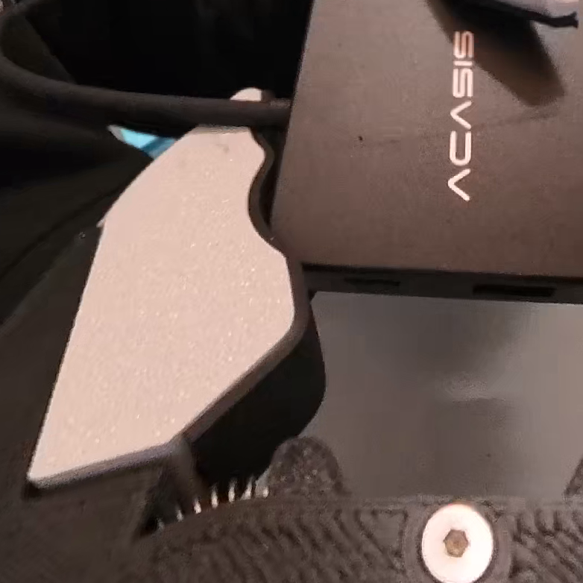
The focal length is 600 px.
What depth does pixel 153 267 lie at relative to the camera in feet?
0.298

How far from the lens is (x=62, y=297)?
0.296 feet

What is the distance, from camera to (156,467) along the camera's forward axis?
0.237ft

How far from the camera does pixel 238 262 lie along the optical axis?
88 millimetres

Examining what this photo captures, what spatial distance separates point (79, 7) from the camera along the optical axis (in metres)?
0.382

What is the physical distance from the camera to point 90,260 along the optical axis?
94 millimetres

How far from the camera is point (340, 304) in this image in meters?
0.312

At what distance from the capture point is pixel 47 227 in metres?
0.330
